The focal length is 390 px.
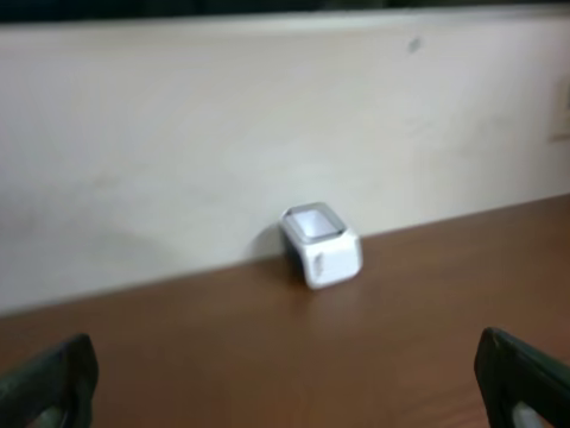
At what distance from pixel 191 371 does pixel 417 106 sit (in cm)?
56.8

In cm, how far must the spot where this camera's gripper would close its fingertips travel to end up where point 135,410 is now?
34.4

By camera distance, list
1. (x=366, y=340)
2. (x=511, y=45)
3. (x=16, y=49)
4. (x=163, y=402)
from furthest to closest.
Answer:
(x=511, y=45) > (x=16, y=49) > (x=366, y=340) > (x=163, y=402)

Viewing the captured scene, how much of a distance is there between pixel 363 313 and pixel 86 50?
504 mm

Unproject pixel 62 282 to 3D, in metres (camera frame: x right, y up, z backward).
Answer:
(-0.339, -0.104, -0.587)

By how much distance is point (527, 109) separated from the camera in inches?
30.44

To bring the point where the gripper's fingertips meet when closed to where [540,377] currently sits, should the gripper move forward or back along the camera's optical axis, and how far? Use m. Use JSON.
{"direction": "back", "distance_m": 0.023}

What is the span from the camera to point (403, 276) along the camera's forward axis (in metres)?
0.575

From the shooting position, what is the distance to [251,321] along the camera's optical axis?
49.6cm

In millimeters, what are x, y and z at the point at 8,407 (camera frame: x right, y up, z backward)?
(-48, -34, -67)

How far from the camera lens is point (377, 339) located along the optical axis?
441 millimetres

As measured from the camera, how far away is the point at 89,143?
0.546 meters

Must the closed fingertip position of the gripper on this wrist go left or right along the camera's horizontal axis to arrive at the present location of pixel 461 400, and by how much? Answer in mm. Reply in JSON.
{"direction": "right", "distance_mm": 162}

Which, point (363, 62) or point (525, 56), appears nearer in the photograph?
point (363, 62)

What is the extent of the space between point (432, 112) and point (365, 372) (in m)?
0.506

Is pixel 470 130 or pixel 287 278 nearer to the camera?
pixel 287 278

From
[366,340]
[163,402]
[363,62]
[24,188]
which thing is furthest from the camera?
[363,62]

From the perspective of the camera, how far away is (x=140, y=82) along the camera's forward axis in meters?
0.544

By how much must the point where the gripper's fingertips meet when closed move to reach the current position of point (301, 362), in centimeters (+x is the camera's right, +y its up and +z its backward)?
(1.8, -12.5, -31.9)

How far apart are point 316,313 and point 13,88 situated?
49.1 centimetres

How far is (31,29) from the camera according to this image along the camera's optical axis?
498 mm

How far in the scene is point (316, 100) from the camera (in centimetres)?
63.0

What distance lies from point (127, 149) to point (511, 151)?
73.6 cm

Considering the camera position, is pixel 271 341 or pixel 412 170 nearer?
pixel 271 341

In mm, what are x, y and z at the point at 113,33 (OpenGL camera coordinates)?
(-232, 243, -520)

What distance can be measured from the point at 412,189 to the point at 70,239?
0.595 metres

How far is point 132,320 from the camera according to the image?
51.8cm
